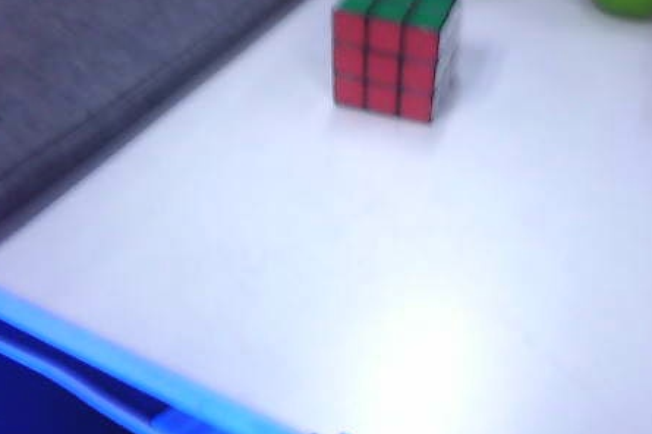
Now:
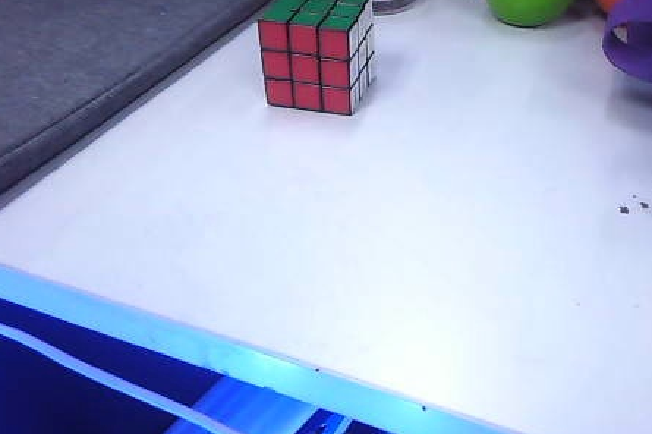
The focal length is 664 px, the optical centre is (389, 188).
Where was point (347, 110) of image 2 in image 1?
[427, 117]
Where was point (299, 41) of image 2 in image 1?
[379, 37]
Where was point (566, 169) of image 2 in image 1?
out of view
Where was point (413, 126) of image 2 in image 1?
[504, 145]
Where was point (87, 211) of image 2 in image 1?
[125, 233]
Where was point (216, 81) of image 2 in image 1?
[274, 68]
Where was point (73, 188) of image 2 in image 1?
[110, 200]
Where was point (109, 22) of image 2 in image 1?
out of view
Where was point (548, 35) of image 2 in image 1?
out of view
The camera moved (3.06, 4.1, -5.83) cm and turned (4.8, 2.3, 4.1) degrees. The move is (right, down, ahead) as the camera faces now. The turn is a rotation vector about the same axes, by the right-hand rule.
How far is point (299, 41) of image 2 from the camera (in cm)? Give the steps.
Match in image 1: (379, 37)
Lens distortion: small
Corrected for the turn = (379, 37) rotated by (-4.8, -2.3, -4.1) degrees = (344, 96)
Parallax in y = 96 - 41 = 55 px
Pixels from centre = 96 - 188 = -92 px
Depth = (focal length · move down - pixels from centre · move ahead) / parallax = (664 · 4.1 - (-92) · (-5.83)) / 55 = (2722.4 - 536.36) / 55 = 2186.04 / 55 = 39.7 cm
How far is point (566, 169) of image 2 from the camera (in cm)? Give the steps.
Match in image 1: out of view, so can't triangulate
Estimated depth ≈ 37.1 cm
